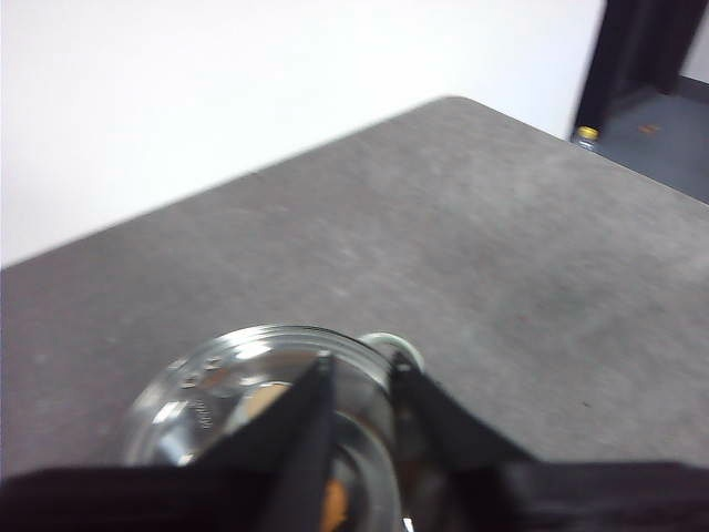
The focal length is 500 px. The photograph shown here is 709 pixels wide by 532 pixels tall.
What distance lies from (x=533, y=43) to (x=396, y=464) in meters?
1.15

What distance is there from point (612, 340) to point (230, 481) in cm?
66.2

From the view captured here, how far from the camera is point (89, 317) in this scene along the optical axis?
0.65 meters

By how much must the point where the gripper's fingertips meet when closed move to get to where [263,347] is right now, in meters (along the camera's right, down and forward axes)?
(-0.088, 0.045, 0.313)

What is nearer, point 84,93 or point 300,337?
point 300,337

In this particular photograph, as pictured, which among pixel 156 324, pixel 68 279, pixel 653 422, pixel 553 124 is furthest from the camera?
pixel 553 124

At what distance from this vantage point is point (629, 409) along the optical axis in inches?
21.92

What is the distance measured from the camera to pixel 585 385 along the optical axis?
1.903ft

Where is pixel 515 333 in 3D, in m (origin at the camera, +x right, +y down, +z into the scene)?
(0.193, 0.084, 0.636)

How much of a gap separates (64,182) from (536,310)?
67.4 cm

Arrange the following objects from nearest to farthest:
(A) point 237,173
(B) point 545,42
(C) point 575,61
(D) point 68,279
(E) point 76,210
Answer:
(D) point 68,279
(E) point 76,210
(A) point 237,173
(B) point 545,42
(C) point 575,61

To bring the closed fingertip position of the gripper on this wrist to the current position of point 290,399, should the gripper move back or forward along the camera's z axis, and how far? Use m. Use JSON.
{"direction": "back", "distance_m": 0.032}

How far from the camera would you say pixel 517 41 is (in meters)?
1.21

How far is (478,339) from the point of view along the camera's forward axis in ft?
2.06

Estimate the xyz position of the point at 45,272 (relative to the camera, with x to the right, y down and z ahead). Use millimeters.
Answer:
(-445, 7, 711)

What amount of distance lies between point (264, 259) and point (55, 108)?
329 millimetres

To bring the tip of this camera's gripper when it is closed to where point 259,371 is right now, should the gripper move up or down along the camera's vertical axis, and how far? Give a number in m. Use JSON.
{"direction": "down", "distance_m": 0.064}

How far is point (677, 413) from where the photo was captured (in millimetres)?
554

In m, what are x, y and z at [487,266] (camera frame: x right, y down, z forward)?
(0.181, -0.001, 0.727)

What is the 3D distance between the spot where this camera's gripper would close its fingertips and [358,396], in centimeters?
32.5

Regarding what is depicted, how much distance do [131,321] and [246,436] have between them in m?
0.62

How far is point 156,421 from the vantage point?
15.63 inches

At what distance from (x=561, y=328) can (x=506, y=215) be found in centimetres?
23.7

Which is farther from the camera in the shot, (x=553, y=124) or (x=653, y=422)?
(x=553, y=124)

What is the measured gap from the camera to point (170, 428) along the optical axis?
15.85 inches

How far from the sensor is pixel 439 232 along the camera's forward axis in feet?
2.57

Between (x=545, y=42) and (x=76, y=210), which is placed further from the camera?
(x=545, y=42)
